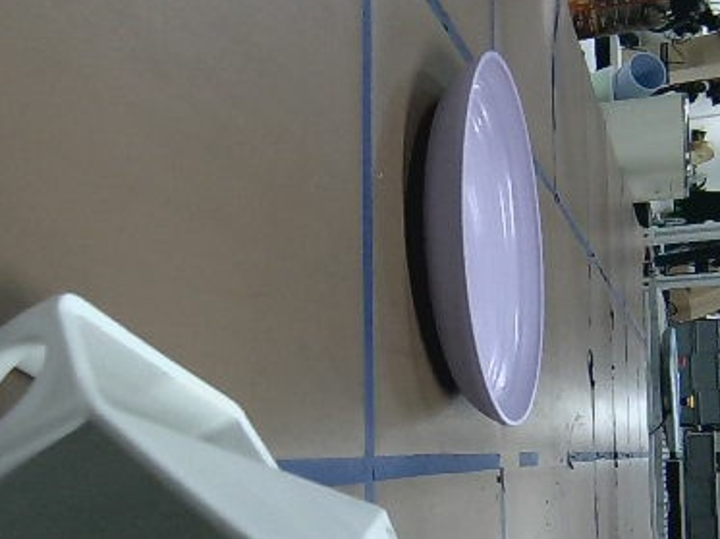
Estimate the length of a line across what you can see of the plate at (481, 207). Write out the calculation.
Real size ≈ 17.0 cm
Opposite edges: (468, 68), (498, 420)
Size in pixels = √((498 - 468)² + (420 - 68)²) = 353 px
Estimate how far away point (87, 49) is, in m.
0.199
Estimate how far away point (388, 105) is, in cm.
39.1
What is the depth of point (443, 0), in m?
0.482
